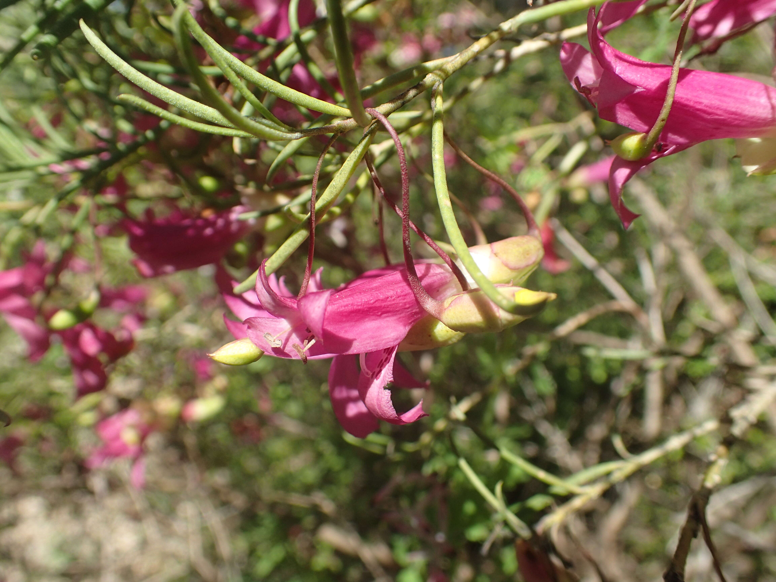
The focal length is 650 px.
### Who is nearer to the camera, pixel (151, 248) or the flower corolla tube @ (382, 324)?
The flower corolla tube @ (382, 324).

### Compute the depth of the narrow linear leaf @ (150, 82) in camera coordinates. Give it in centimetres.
5.9 centimeters.

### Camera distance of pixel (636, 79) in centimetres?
6.7 centimeters.

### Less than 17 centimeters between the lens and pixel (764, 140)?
Yes.

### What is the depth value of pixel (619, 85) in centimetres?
6.6 centimeters.

